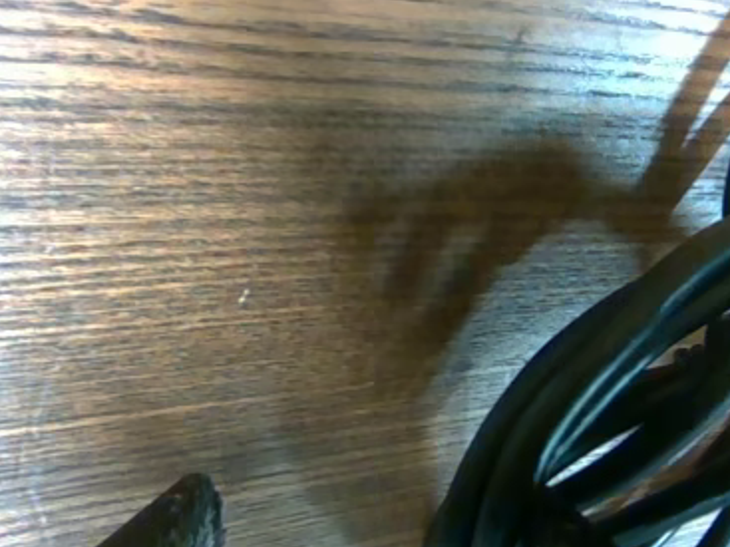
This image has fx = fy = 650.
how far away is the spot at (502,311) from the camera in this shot 11.6 cm
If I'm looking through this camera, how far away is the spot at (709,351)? 9.0 cm
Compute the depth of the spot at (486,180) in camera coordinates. 10.6 cm
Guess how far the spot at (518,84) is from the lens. 10.3 cm
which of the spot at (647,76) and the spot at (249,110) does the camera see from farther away The spot at (647,76)
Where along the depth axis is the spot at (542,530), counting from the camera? 8.2 cm
